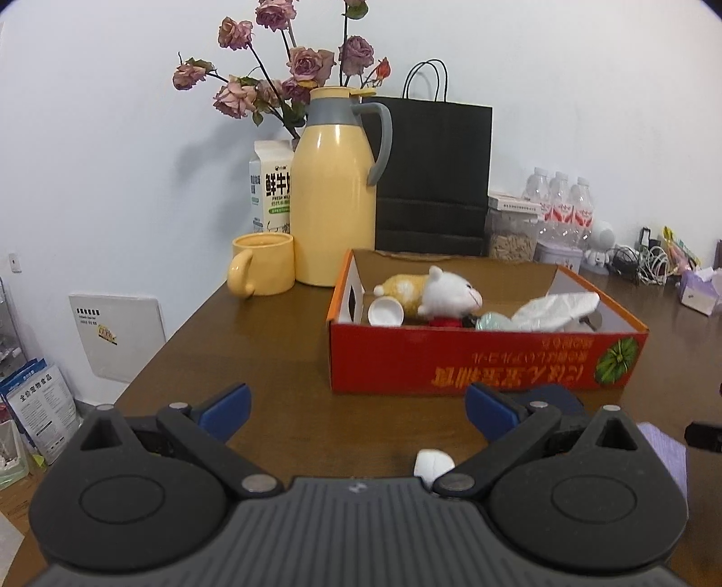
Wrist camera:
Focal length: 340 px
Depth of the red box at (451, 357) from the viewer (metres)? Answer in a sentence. It's about 0.264 m away.
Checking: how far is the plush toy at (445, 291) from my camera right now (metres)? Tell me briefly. Close to 0.325 m.
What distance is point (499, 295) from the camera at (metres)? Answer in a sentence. Its depth is about 0.479 m.
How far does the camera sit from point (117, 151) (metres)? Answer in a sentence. The camera is 0.669 m from point (117, 151).
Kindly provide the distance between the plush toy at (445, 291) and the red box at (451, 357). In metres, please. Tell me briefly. Roughly 0.082 m in a straight line.
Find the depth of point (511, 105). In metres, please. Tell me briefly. About 0.616 m.
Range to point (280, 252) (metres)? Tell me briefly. Approximately 0.476 m.
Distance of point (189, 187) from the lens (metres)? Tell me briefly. Around 0.715 m.
